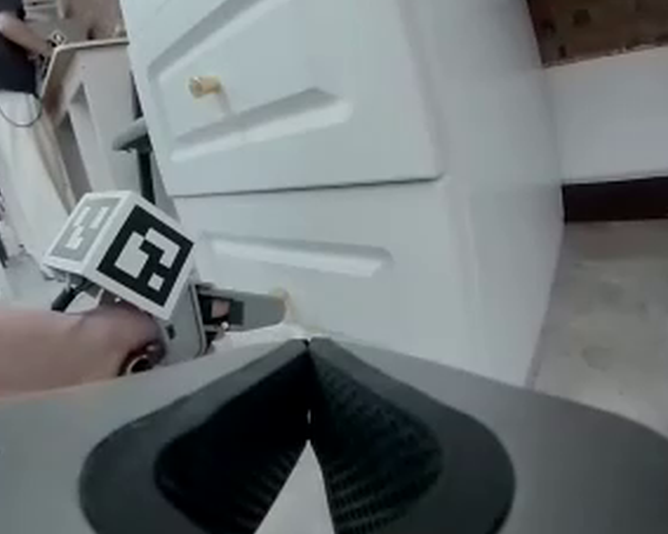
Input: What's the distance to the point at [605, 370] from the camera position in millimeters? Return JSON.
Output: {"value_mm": 402}
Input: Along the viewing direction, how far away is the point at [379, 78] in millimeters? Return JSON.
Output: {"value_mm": 193}
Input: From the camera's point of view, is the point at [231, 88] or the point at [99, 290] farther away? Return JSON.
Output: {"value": "point at [231, 88]"}
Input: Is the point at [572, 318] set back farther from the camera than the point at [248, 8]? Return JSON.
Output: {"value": true}
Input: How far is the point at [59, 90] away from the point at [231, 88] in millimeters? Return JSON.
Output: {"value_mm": 1240}
